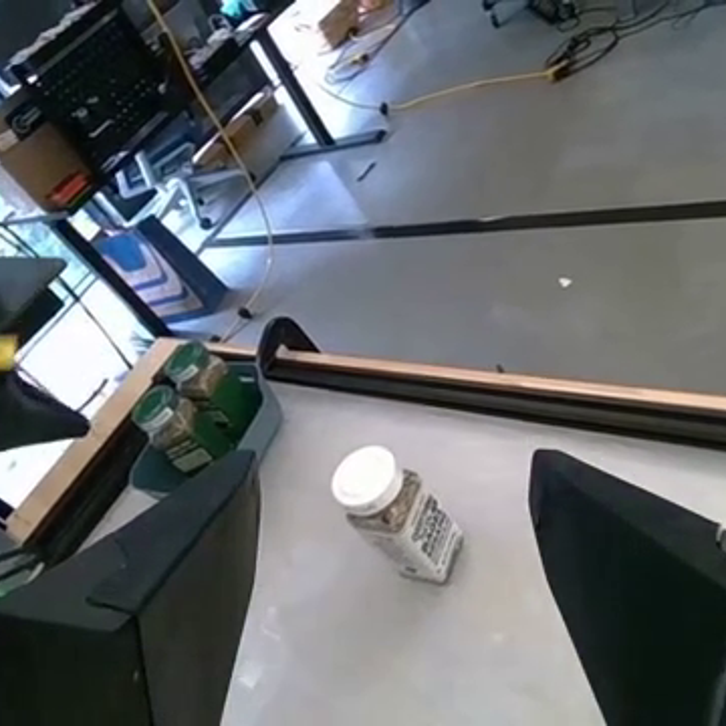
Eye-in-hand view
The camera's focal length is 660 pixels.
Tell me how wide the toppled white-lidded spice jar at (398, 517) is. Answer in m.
approximately 0.048 m
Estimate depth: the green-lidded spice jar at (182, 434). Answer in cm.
approximately 60.2 cm
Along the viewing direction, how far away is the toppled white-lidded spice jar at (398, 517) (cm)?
approximately 40.8 cm
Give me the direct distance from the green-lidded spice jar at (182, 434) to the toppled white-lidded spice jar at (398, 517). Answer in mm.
approximately 267 mm
